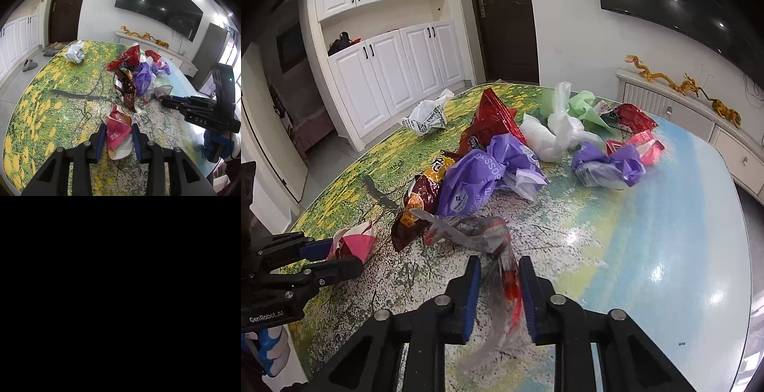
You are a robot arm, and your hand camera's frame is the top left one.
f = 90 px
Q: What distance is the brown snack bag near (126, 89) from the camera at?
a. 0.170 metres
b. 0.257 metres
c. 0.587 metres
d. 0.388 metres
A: a
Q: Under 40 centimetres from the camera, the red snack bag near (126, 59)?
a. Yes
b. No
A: a
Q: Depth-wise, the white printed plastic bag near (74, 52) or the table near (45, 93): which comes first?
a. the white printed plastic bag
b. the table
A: b
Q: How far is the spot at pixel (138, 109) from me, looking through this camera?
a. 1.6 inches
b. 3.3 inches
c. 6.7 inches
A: c
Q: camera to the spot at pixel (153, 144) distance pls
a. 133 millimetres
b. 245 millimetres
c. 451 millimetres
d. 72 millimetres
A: d
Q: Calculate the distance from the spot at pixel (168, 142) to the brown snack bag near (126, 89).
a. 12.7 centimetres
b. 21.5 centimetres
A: a
